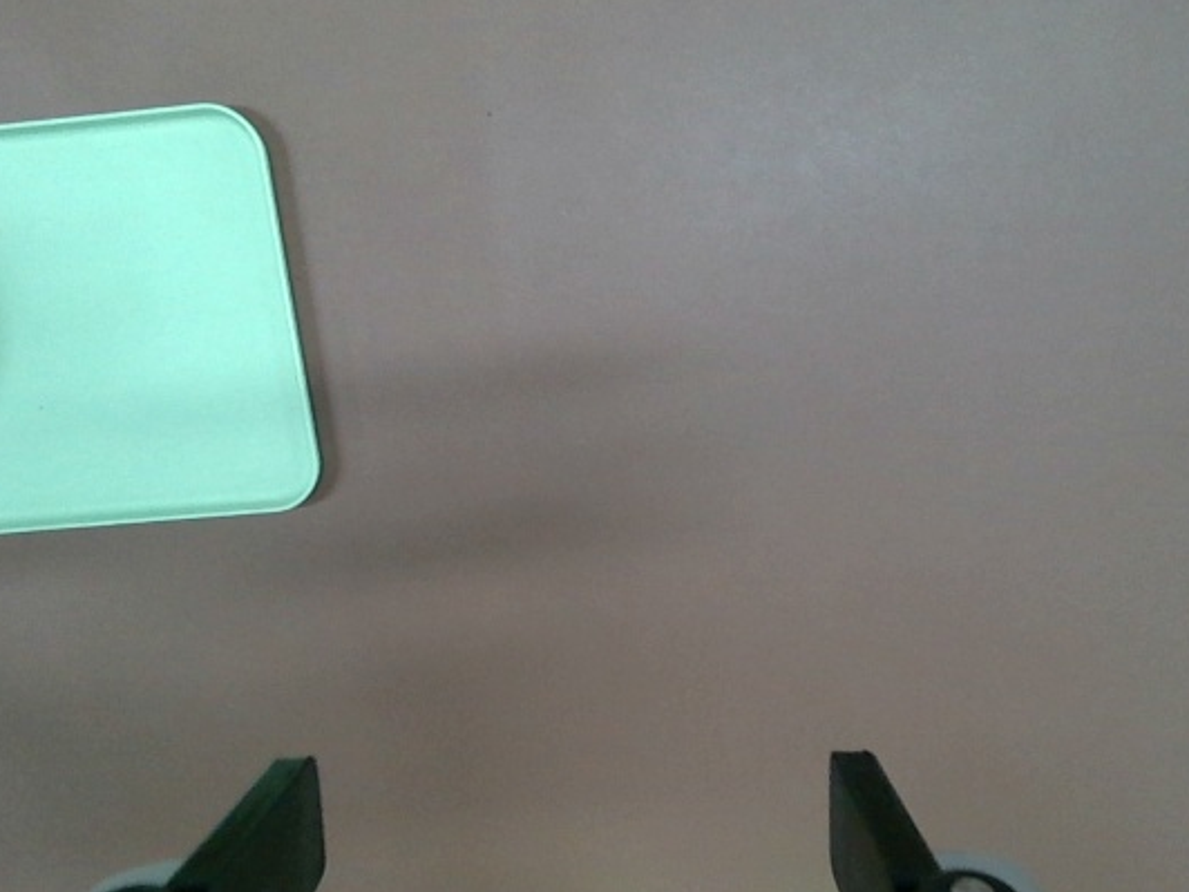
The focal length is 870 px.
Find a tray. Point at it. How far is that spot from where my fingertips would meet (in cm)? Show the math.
Where the fingertips would meet: at (576, 765), depth ≈ 16.4 cm
Tray: at (108, 369), depth ≈ 58.0 cm
Ahead = object depth - fingertip depth = 58.0 - 16.4 = 41.6 cm
Right of the fingertips ≈ -34.4 cm
Down from the fingertips ≈ -11.4 cm
Straight-line distance = √(ahead² + right² + down²) = √(41.6² + (-34.4)² + (-11.4)²) = 55.2 cm
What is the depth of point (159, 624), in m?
0.627
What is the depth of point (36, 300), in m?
0.570
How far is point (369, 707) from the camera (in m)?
0.637
